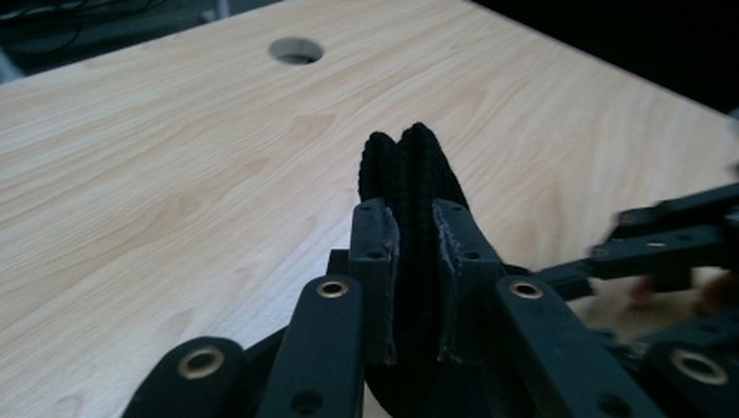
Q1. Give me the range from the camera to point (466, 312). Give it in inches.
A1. Roughly 3.2 in.

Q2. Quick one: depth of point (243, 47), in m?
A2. It's about 0.337 m away.

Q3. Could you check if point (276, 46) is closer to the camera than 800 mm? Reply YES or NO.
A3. YES

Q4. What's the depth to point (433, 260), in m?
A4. About 0.094 m from the camera.

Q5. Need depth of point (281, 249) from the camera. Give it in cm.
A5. Approximately 21.1 cm.

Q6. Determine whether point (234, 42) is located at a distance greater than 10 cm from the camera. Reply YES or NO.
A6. YES

